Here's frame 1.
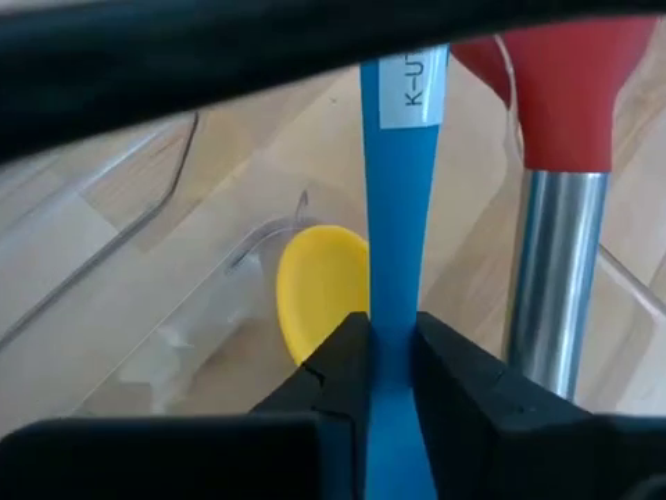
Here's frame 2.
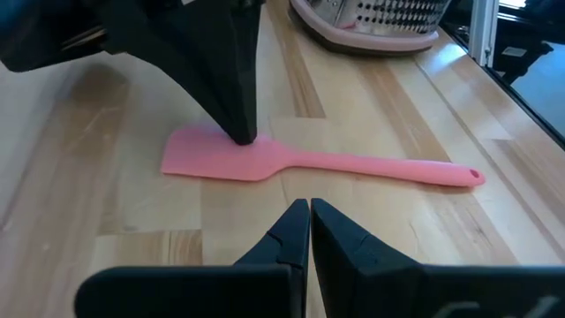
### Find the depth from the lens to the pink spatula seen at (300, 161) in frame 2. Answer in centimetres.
17.3

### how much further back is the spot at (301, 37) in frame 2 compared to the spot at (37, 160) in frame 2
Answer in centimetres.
14.0

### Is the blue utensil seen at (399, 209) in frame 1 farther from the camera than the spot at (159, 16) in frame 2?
No.

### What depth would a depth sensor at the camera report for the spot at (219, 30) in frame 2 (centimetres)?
11.6

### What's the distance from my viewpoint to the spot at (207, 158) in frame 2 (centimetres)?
15.8

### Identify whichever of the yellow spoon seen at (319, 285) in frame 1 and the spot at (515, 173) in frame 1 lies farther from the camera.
spot at (515, 173) in frame 1

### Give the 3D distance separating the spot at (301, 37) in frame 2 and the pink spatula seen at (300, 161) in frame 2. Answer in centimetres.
15.7

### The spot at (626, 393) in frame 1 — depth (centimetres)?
20.0

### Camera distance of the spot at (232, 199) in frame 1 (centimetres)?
17.1

